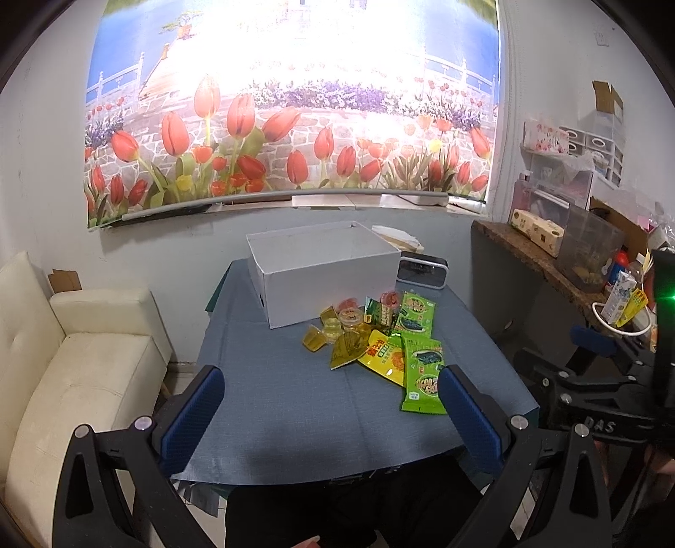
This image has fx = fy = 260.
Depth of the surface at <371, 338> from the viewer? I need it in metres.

0.447 metres

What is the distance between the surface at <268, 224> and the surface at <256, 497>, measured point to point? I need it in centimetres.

71.6 centimetres

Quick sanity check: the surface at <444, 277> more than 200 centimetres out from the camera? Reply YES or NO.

NO

